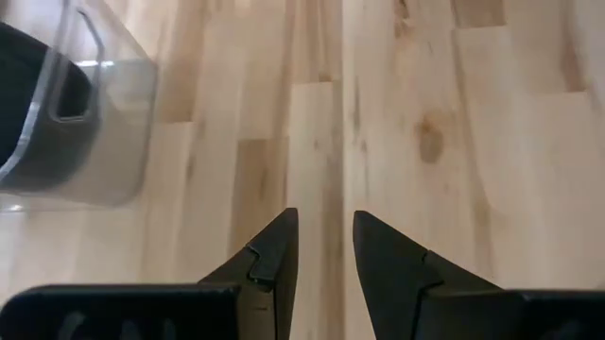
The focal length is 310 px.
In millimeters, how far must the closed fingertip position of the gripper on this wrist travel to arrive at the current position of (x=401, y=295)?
44

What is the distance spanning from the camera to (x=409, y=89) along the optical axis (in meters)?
0.245

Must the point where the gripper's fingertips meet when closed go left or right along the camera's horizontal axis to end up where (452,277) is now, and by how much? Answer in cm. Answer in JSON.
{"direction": "right", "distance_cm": 2.0}

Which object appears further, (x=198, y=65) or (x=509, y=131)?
(x=198, y=65)

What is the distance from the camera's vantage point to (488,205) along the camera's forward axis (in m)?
0.212

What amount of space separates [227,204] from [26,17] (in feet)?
1.089

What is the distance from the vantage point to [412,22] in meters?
0.262

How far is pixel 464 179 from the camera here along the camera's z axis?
0.720 ft

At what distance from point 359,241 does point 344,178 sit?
13.9 cm

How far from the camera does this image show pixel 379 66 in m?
0.255

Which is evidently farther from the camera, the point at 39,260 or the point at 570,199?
the point at 39,260

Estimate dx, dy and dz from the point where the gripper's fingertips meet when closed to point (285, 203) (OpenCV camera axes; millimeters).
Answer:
(-25, 5, 127)

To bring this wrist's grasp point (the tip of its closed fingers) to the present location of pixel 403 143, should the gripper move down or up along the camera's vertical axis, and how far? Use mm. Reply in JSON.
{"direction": "up", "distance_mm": 42}

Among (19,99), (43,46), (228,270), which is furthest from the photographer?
(43,46)

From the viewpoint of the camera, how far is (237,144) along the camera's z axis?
0.843 feet

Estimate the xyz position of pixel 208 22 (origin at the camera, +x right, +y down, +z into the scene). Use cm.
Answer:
(-9.5, -14.8, 29.9)

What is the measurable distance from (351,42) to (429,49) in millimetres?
66

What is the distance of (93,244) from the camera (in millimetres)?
254

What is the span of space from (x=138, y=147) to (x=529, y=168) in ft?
1.030

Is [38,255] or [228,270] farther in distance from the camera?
[38,255]

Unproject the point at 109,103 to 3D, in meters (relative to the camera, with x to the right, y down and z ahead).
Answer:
(-0.188, -0.066, 0.291)

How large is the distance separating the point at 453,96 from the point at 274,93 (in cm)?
14.5

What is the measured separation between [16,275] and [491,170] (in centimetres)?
39.1

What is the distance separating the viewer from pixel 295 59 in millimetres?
271

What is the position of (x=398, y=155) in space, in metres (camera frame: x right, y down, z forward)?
(0.071, -0.013, 0.232)

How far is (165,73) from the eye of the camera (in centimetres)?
29.0

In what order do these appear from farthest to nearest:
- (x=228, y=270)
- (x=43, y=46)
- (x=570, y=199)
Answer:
(x=43, y=46), (x=570, y=199), (x=228, y=270)
